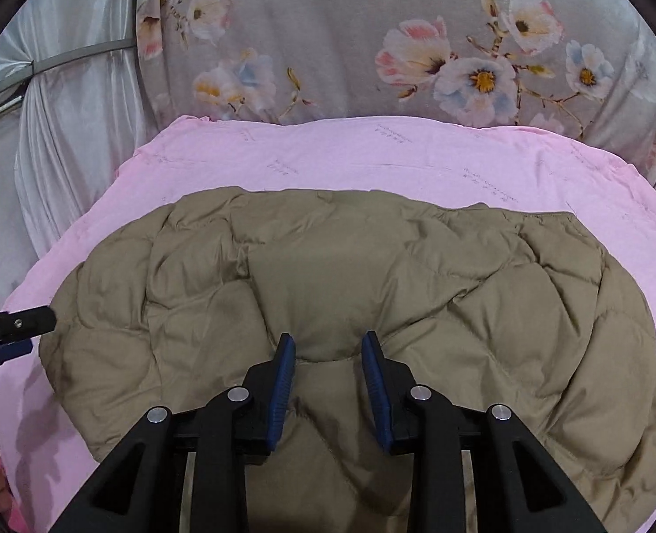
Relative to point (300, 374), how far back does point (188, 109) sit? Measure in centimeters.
roughly 55.4 cm
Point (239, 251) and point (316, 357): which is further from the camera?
point (239, 251)
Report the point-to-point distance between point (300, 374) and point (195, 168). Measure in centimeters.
roughly 51.4 cm
